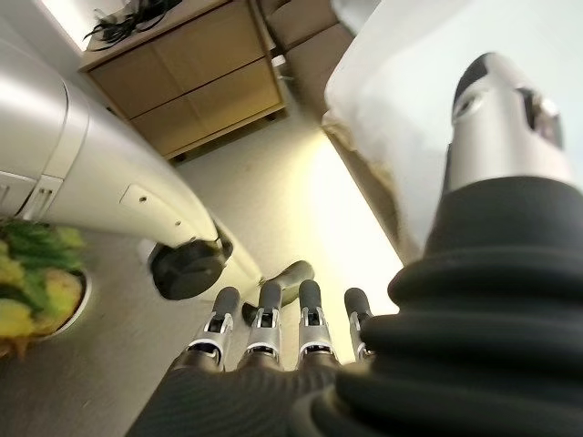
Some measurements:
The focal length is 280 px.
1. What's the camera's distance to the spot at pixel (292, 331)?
It's roughly 544 mm from the lens.
